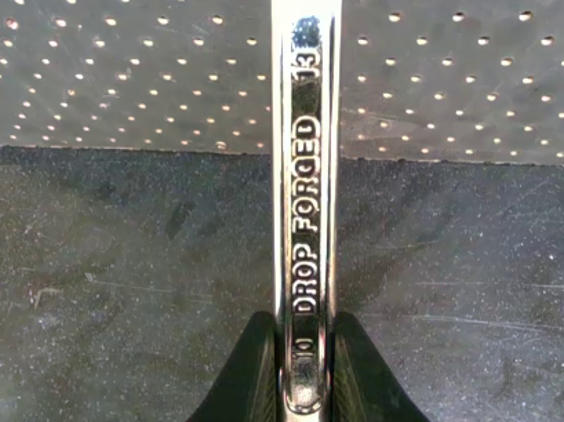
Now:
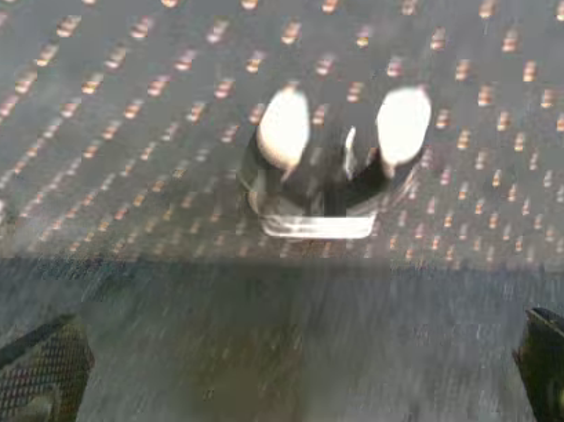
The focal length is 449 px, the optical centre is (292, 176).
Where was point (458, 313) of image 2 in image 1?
out of view
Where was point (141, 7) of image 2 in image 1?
out of view
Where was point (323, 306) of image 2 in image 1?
out of view
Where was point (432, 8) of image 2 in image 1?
out of view
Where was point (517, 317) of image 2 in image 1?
out of view
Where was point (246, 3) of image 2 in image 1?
out of view
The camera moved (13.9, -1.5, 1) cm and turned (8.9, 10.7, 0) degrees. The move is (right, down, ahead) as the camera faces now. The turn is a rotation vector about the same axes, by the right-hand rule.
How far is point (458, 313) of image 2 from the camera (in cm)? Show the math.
Same point in image 1: out of view, so can't triangulate
Depth by eye ≈ 27.3 cm
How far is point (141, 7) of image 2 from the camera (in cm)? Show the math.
Same point in image 1: out of view, so can't triangulate
Depth by eye ≈ 14.6 cm
